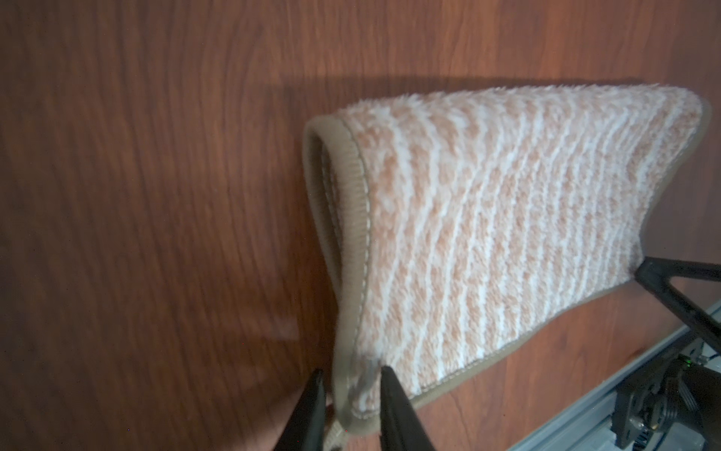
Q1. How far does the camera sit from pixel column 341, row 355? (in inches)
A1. 3.3 in

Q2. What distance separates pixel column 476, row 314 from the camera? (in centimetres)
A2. 11.1 cm

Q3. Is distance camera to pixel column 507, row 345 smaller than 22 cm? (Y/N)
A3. Y

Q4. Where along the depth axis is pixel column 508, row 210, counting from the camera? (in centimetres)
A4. 10.9 cm

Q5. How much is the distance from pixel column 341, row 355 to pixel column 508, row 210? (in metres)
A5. 0.088 m

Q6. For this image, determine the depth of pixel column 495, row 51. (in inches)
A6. 4.3 in

